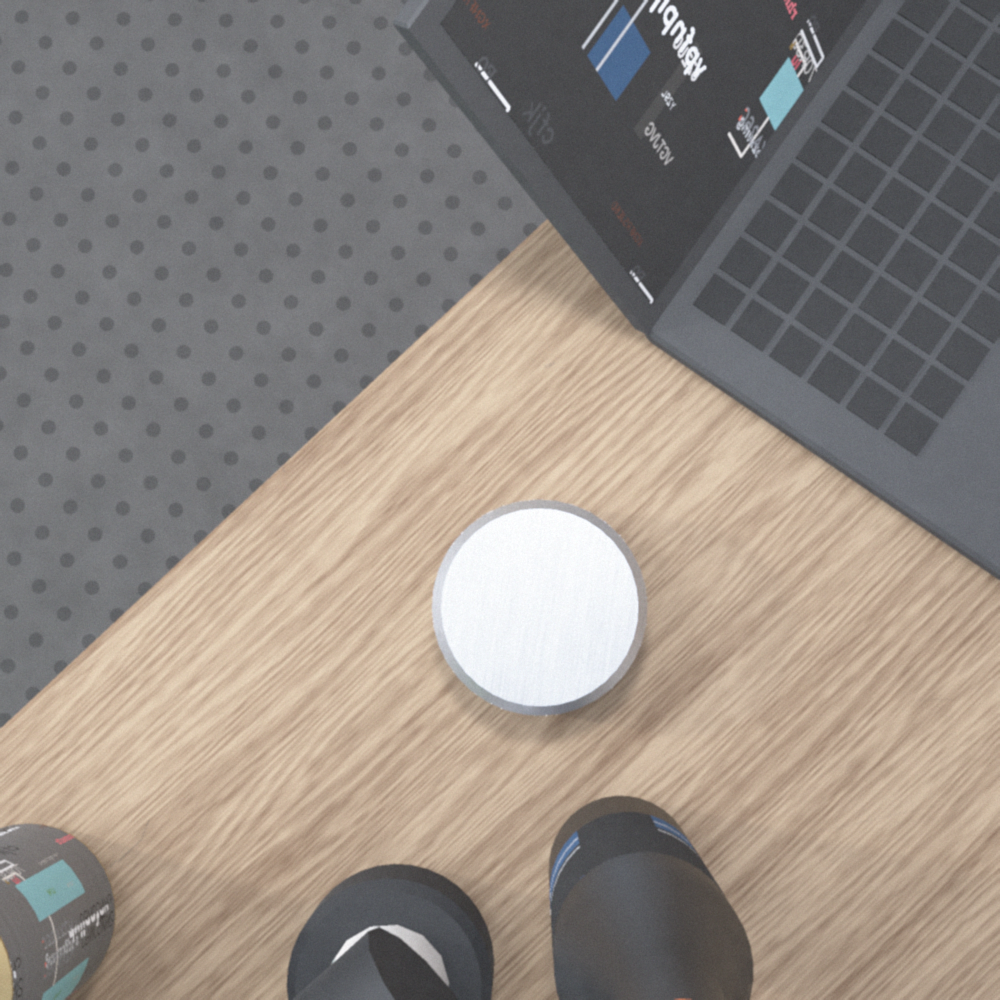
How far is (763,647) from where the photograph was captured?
0.52 meters

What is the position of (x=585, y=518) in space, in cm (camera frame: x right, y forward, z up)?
(3.4, 48.9, -0.7)

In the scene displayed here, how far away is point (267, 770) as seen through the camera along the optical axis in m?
0.52

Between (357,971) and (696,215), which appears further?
(696,215)

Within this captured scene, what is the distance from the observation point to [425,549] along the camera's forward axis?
52.4 cm

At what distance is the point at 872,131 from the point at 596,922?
1.128 ft

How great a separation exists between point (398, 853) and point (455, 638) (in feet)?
0.33

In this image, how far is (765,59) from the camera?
48.9 cm

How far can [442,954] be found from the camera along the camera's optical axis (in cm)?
47.6

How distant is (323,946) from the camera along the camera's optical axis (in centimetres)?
47.8

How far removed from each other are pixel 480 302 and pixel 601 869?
24.8cm

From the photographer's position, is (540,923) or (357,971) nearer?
(357,971)

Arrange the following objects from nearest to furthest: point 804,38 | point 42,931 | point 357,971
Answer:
point 357,971 < point 42,931 < point 804,38

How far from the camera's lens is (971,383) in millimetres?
511

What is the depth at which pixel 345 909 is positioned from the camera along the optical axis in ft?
1.57

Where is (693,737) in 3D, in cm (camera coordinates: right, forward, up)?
(8.0, 51.5, -9.8)

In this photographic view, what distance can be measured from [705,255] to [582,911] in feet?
0.91

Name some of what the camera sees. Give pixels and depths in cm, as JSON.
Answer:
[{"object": "can", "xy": [539, 607], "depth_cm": 48.6}]
